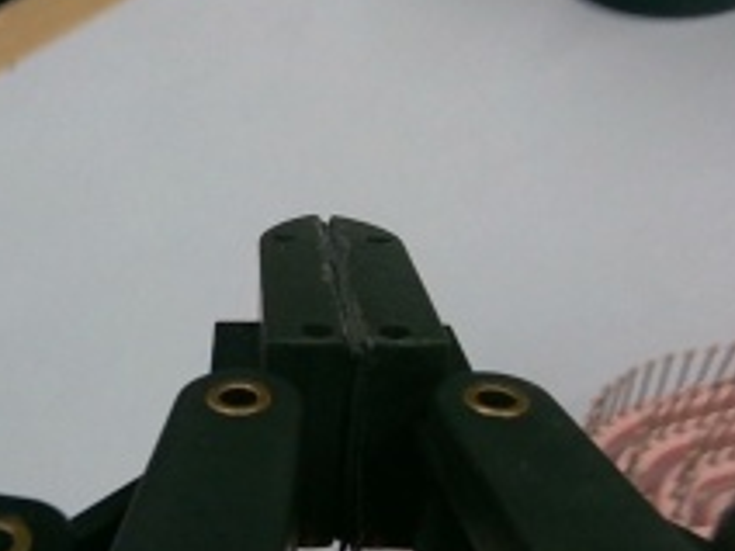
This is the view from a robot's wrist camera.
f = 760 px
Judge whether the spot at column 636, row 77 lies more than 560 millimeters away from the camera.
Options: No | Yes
No
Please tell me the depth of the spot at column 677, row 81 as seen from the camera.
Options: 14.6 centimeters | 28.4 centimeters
28.4 centimeters
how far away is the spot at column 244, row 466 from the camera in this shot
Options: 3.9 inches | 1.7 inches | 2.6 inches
2.6 inches
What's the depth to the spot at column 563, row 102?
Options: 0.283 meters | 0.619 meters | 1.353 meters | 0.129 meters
0.283 meters
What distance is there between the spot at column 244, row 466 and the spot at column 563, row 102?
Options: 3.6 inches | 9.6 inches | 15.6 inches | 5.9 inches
9.6 inches
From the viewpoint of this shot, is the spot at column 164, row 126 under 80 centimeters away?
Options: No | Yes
Yes
